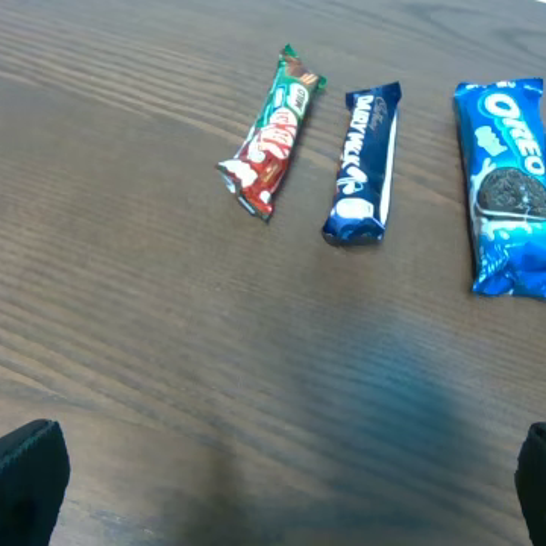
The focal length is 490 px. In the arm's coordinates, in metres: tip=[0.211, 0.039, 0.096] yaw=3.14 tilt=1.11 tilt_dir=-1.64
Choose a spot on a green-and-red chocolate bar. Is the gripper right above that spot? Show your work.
Green-and-red chocolate bar: pixel (252, 172)
Spot straight below the gripper: (245, 542)
Offset right in the picture ≈ -0.008 m
Offset up in the picture ≈ 0.173 m
Picture right, in the arm's axes = (cos(yaw), sin(yaw)) = (cos(3.14), sin(3.14)) = (-1.000, 0.002)
Picture up, in the arm's axes = (-sin(yaw), cos(yaw)) = (-0.002, -1.000)
Move = offset right × picture right + offset up × picture up = -0.008 × (-1.000, 0.002) + 0.173 × (-0.002, -1.000) = (0.008, -0.173) m
Target = tip + move = (0.211, 0.039) + (0.008, -0.173) = (0.219, -0.134) m
Distance to move = √(0.008² + (-0.173)²) = 0.173 m
Lined up (within 0.02 m)? 0.173 ≥ 0.02, so no
